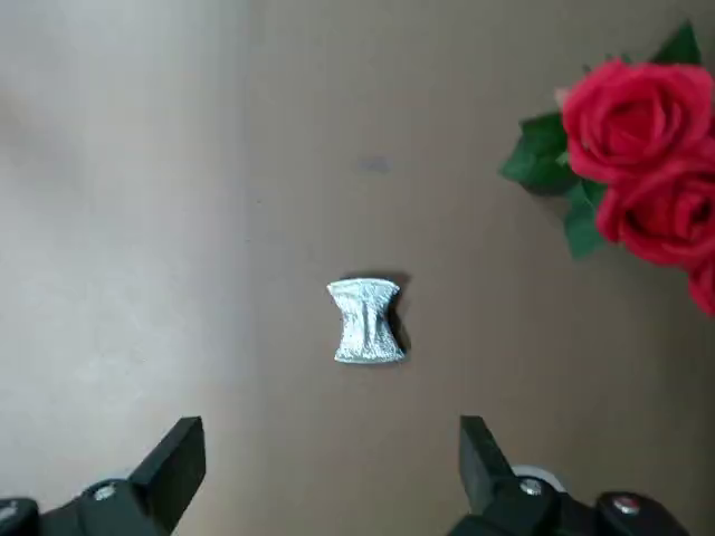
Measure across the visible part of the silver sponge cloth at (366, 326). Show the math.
Real span ≈ 12.0 cm
Edge pixels: (362, 278), (369, 363)
Span in pixels = √((369 − 362)² + (363 − 278)²) = 85 px
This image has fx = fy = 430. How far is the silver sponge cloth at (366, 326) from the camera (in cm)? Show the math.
Distance from the camera = focal length × real span ÷ span in pixels = 430 × 12.0 ÷ 85 = 60.7 cm
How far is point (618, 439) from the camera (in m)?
0.60
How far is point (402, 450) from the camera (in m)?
0.62
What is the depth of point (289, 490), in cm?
63.3
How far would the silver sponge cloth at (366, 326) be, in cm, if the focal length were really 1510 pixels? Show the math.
Distance from the camera = focal length × real span ÷ span in pixels = 1510 × 12.0 ÷ 85 = 213.2 cm
